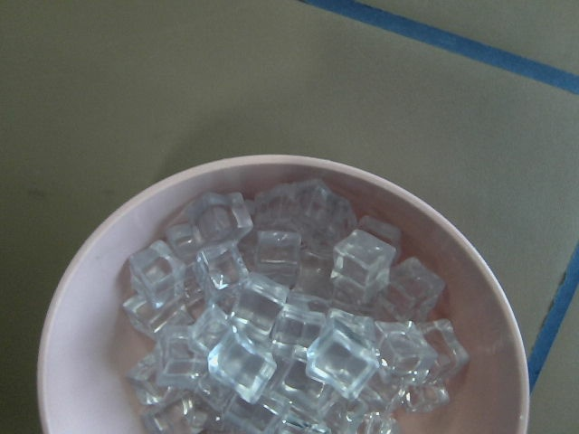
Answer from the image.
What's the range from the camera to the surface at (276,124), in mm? The camera is 260 mm from the surface at (276,124).
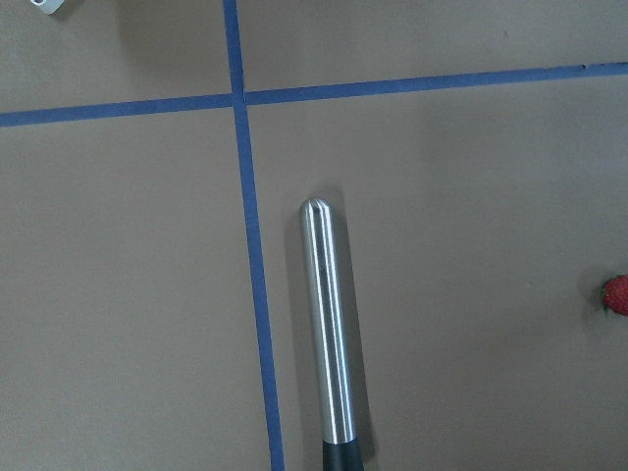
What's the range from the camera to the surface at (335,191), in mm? The camera is 339 mm from the surface at (335,191).
